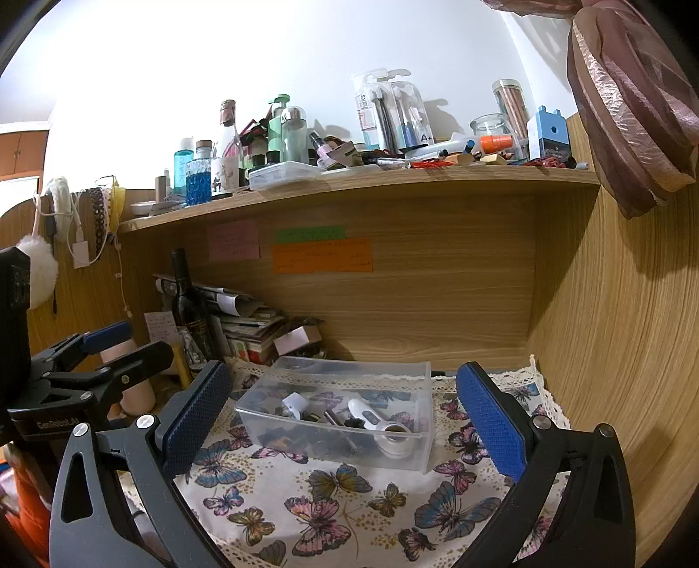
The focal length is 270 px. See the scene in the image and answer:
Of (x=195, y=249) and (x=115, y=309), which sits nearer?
(x=115, y=309)

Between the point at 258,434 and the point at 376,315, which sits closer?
the point at 258,434

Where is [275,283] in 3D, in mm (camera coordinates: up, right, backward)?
(13, -143, -566)

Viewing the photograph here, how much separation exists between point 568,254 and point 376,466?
0.39 metres

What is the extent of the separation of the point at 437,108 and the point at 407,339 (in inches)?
18.16

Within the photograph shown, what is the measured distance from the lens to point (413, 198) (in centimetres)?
44.8

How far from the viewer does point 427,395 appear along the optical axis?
12.77 inches

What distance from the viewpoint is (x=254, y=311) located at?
54.7cm

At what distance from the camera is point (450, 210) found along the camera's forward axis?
436mm

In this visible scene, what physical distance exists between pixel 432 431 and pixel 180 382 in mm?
531

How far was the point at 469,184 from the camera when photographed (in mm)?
267

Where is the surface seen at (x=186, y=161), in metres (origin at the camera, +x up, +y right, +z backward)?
(0.256, -0.312, -0.429)

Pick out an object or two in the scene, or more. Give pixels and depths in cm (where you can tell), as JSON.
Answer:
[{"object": "clear plastic box", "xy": [420, 385]}, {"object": "wooden side wall", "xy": [612, 350]}, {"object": "dark wine bottle", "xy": [190, 315], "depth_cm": 42.0}, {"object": "butterfly-print cloth", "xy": [332, 511], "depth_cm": 22.7}]

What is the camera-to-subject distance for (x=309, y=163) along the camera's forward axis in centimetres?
39.5

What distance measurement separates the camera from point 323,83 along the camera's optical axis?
0.44 metres

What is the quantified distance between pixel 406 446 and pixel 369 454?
0.05m

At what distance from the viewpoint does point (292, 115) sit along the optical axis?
1.175ft
